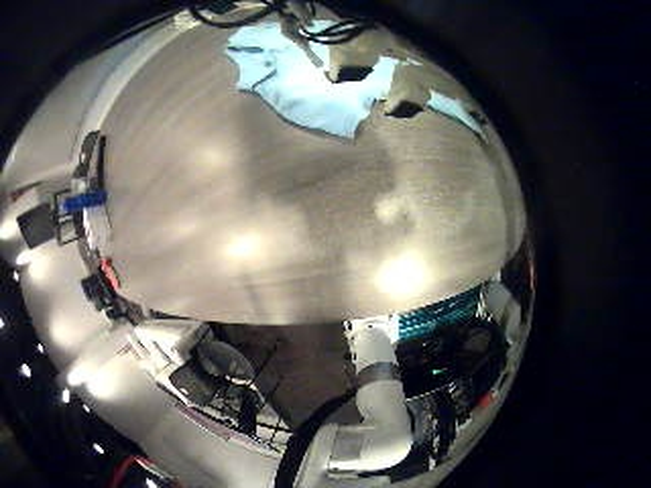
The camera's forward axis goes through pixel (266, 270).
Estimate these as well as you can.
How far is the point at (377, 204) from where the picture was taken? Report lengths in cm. 17.0 cm.
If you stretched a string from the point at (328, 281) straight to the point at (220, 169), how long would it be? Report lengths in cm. 26.9 cm.
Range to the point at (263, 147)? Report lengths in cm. 19.4 cm.
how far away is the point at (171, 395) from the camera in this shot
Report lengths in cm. 259.5 cm.
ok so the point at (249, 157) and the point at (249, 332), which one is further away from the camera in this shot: The point at (249, 332).
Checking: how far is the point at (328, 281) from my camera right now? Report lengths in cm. 24.0 cm.
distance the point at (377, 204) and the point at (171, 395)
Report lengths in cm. 459.6 cm.
